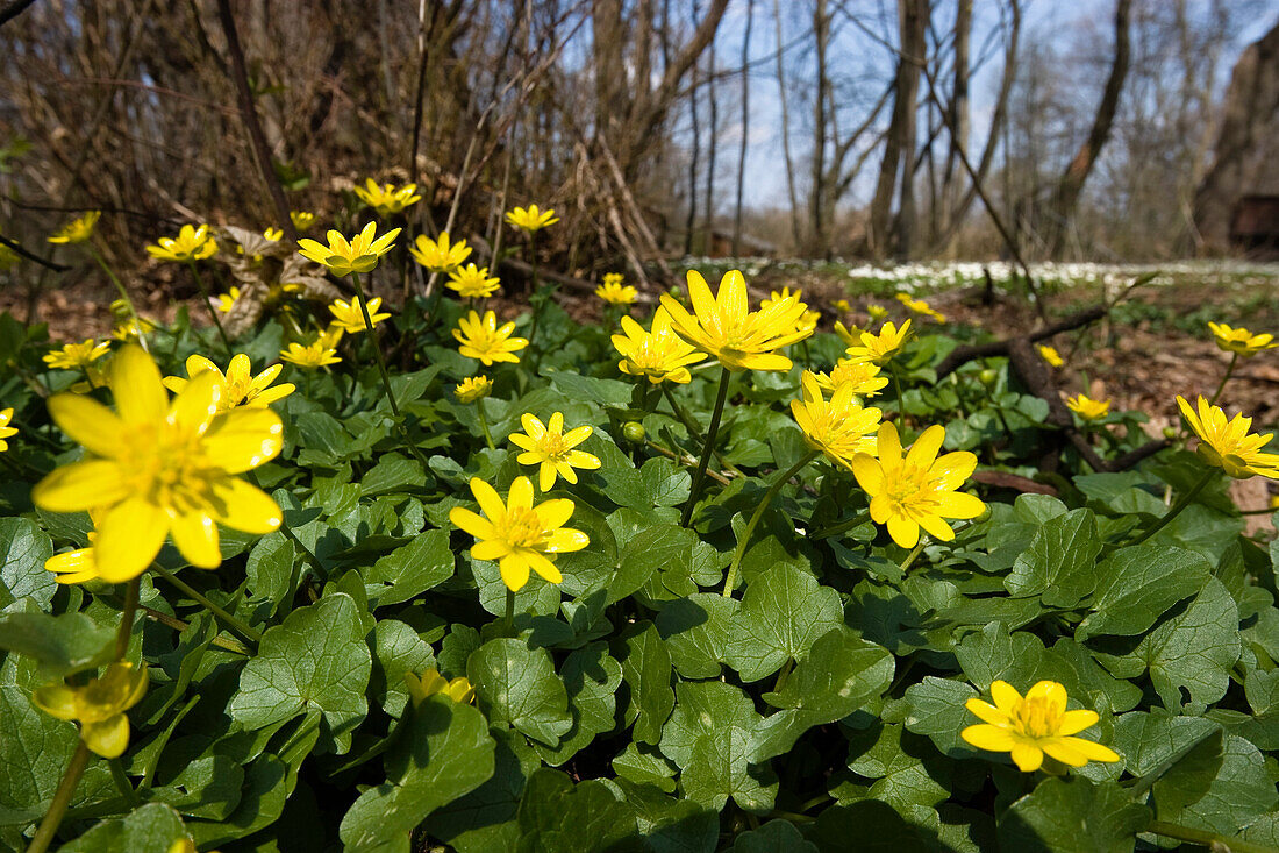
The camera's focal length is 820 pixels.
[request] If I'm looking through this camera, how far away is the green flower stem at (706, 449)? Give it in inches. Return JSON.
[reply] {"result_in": 7.5}
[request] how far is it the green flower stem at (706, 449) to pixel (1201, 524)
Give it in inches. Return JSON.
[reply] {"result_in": 6.0}
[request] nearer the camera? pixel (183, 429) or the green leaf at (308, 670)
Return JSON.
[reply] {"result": "pixel (183, 429)"}
